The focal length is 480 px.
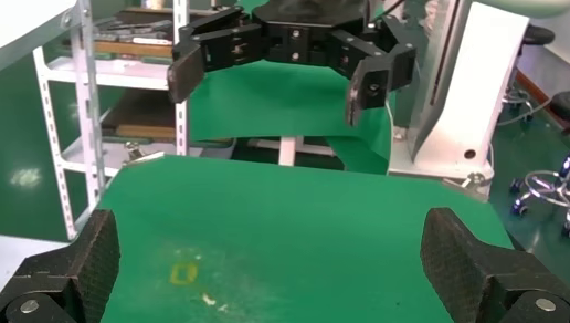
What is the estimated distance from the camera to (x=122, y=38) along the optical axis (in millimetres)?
1446

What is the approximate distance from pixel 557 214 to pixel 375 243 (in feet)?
6.726

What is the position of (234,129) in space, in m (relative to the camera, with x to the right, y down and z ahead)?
(-0.169, -0.101, 1.574)

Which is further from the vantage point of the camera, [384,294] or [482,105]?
[482,105]

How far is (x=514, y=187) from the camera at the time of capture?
8.142 ft

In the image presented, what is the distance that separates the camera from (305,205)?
2.335 feet

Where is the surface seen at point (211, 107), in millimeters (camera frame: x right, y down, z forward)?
(-237, -169, 1526)

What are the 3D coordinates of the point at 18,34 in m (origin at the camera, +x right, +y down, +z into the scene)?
(-0.274, -0.130, 0.474)

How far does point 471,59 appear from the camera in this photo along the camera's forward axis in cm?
167.1

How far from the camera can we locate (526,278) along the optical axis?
0.122 meters

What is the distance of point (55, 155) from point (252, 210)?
1060mm

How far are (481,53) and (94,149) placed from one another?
1.385 meters

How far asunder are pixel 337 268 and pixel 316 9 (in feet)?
1.176

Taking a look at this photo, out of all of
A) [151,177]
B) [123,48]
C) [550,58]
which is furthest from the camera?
[550,58]

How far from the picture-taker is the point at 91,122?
63.5 cm

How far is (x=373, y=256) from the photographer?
2.060ft

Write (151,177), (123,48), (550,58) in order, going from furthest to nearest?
(550,58), (123,48), (151,177)

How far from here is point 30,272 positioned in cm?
11.3

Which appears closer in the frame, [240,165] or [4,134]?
[240,165]

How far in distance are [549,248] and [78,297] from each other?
2.350 metres

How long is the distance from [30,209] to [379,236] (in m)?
1.703

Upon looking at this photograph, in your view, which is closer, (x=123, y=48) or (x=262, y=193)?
(x=262, y=193)

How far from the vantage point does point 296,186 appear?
75.4cm
